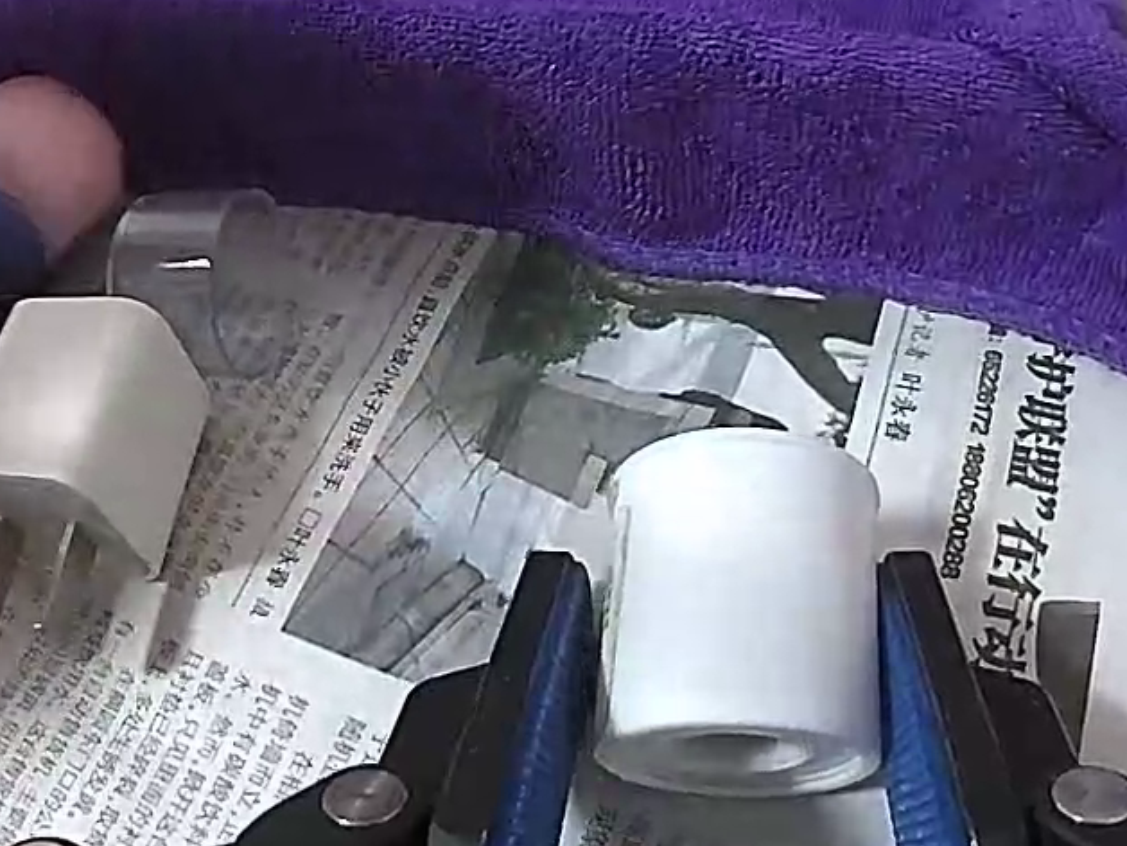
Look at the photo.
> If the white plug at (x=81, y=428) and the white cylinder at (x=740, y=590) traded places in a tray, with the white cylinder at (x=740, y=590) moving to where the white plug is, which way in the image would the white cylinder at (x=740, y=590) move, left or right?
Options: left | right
left
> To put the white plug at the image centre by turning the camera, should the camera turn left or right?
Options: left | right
left
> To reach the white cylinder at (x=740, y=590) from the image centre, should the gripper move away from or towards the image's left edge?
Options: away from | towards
away from
